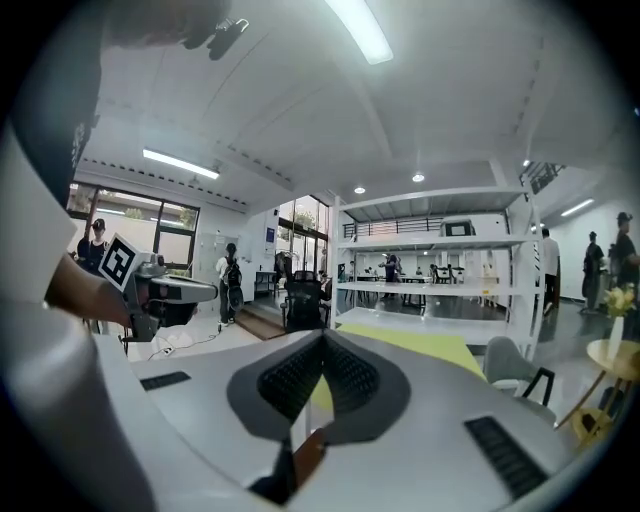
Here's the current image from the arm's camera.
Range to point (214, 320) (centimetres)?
264cm

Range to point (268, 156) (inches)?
84in

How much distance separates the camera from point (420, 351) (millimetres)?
615mm

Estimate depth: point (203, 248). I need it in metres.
2.93m

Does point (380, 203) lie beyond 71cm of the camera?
yes

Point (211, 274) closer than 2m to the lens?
no

